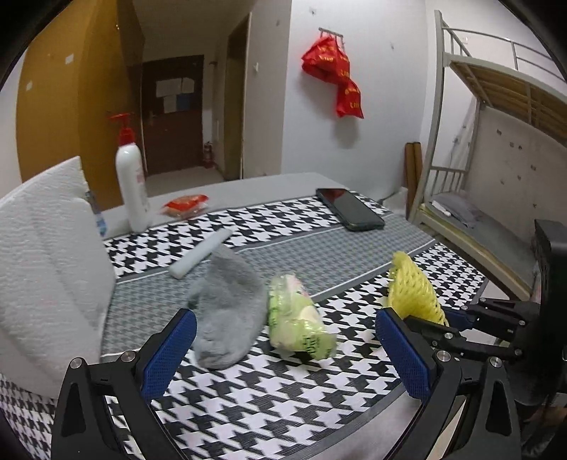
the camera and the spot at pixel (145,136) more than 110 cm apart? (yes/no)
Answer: Yes
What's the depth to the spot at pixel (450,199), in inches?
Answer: Approximately 47.3 in
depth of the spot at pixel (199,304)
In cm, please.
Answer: Approximately 18.8 cm
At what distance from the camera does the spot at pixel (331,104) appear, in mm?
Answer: Approximately 1244 mm
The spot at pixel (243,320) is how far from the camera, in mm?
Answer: Approximately 185 mm
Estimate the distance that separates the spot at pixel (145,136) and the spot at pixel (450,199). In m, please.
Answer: Approximately 4.082 m
